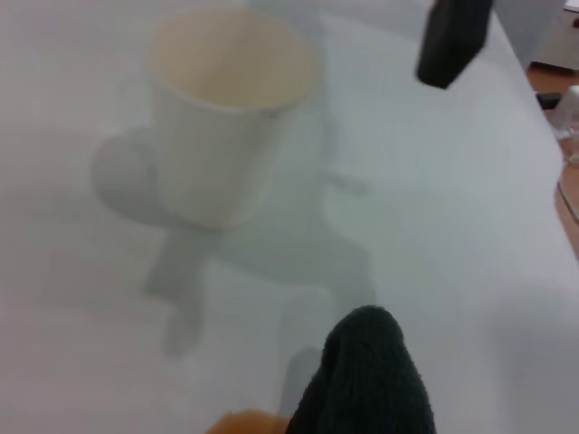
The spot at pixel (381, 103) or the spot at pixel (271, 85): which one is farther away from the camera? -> The spot at pixel (381, 103).
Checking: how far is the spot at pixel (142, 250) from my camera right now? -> About 9.7 inches.
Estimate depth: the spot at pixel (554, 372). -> About 10.0 inches.
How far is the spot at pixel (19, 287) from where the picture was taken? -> About 8.8 inches.
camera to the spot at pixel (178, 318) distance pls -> About 9.0 inches.
